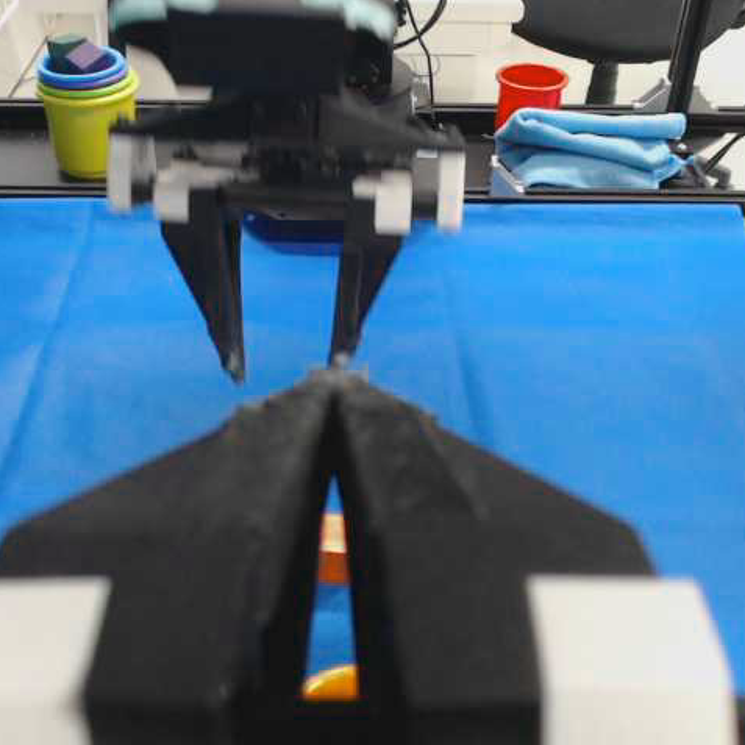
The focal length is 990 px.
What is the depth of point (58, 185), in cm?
68.6
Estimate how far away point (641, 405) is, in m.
0.496
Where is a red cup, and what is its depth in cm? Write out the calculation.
Pixel: (530, 92)
Endpoints: (497, 96), (561, 96)
Apparent span = 561 - 497 = 64 px
Actual span ~ 4.6 cm
Depth = focal length * actual span / apparent span = 990 * 4.6 / 64 = 71.2 cm
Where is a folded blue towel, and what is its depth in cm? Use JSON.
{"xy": [589, 142], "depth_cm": 66.4}
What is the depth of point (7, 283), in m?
0.584
